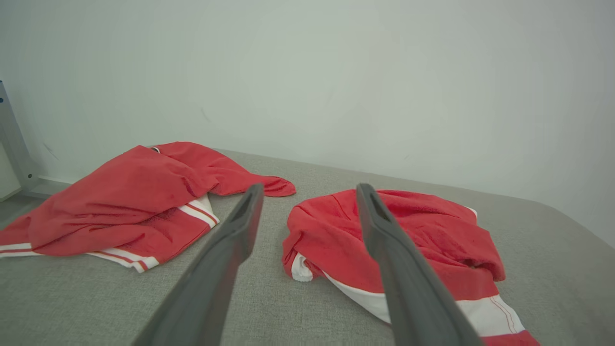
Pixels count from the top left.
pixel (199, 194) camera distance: 29.4 cm
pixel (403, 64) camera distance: 55.9 cm
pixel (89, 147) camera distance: 63.9 cm
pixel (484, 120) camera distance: 62.8 cm
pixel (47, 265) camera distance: 20.8 cm
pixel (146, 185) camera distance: 25.1 cm
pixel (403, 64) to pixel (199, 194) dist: 53.4 cm
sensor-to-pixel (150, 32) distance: 51.7 cm
